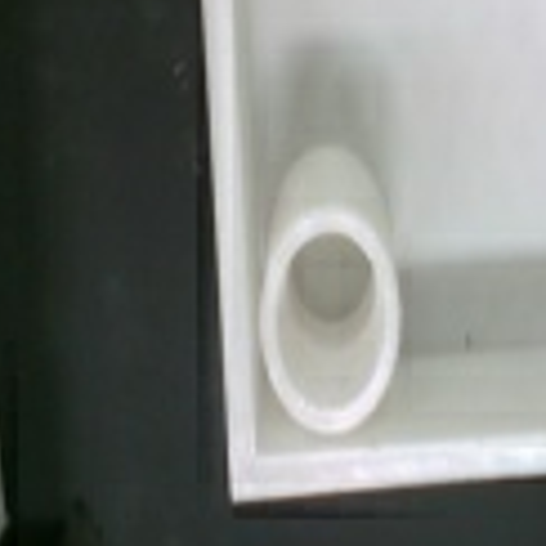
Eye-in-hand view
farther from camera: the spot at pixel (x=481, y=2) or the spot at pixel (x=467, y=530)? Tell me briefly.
The spot at pixel (x=467, y=530) is further away.
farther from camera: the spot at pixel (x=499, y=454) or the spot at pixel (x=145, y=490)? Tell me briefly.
The spot at pixel (x=145, y=490) is further away.
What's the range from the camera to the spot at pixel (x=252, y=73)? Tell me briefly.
That's 18.1 cm.
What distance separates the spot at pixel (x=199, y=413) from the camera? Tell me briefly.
Roughly 20.5 cm from the viewpoint.
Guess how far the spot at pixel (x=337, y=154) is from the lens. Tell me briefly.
Depth: 17.8 cm.
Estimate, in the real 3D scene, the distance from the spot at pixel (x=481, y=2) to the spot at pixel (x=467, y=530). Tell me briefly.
It comes to 8.8 cm.
